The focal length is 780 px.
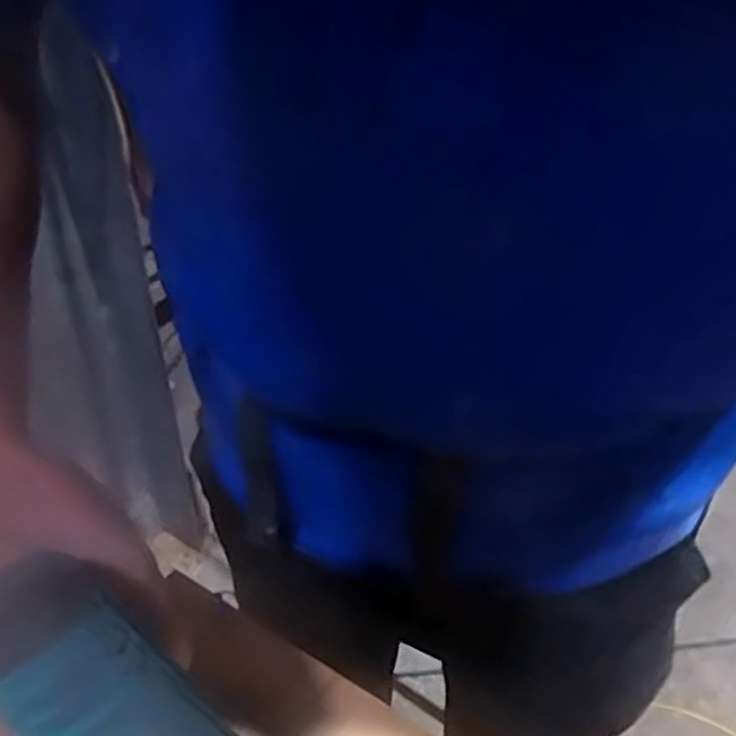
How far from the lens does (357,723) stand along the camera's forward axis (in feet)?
1.368

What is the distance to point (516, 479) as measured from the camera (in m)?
0.391

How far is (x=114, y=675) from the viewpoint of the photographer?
20.2 centimetres

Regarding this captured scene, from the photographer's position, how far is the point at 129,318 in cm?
138.0

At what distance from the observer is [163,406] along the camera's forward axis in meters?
1.504

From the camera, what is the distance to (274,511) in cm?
47.9

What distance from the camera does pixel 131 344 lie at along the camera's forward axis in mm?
1392

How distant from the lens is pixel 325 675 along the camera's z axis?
1.466ft
